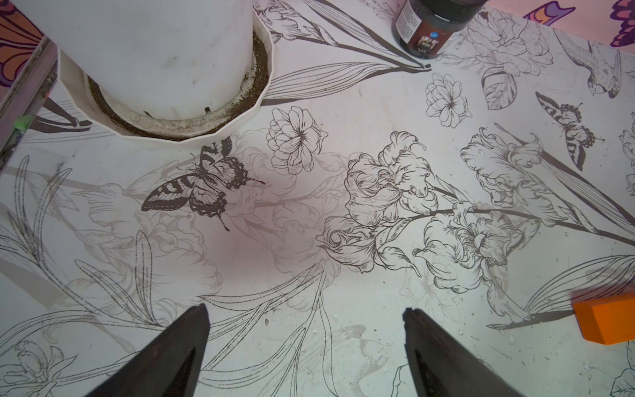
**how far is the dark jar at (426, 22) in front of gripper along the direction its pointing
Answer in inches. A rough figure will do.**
8 inches.

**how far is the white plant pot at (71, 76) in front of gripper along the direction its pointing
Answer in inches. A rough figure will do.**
5 inches.

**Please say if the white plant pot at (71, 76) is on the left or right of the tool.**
Left.

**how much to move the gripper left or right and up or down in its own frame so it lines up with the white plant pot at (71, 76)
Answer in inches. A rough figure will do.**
7 inches to the left, 3 inches up.

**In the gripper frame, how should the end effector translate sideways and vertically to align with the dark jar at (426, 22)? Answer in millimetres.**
119 millimetres to the right, 132 millimetres up.

